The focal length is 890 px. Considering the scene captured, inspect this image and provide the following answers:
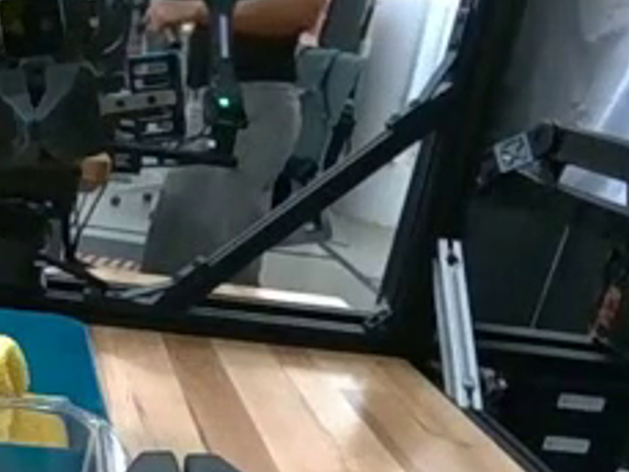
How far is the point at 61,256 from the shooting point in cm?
77.3

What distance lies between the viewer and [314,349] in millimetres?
814

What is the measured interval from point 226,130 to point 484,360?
1268 millimetres

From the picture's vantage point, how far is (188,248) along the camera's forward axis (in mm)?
2127

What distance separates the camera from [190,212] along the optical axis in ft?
6.905

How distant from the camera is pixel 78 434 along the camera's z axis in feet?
1.280

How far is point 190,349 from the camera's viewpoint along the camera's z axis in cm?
74.3

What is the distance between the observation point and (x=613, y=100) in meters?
3.488

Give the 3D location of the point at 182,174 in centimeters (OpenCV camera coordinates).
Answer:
(-30.7, -14.3, 208.2)

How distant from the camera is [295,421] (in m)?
0.647

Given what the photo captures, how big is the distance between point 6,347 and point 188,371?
29.1cm

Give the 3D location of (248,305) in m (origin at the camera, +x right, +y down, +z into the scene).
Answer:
(-0.062, 0.065, 0.836)

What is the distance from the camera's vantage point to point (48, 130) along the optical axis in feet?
1.762

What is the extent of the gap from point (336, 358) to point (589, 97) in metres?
3.071

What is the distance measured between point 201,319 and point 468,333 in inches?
8.74

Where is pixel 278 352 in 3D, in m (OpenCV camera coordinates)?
(-0.032, 0.102, 0.785)
